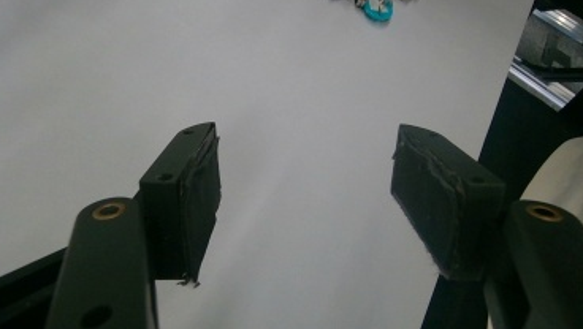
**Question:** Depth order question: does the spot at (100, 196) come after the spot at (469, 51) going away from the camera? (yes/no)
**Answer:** no

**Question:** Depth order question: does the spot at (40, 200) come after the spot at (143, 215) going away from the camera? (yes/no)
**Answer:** yes

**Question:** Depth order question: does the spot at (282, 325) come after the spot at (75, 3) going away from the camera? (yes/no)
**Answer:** no

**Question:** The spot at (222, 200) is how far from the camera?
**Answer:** 18.4 centimetres

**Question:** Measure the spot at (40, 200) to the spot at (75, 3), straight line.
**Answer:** 12.0 centimetres

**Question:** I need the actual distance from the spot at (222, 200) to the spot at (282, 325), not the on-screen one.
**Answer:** 7.0 centimetres

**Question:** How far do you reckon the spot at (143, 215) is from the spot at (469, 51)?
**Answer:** 28.5 centimetres

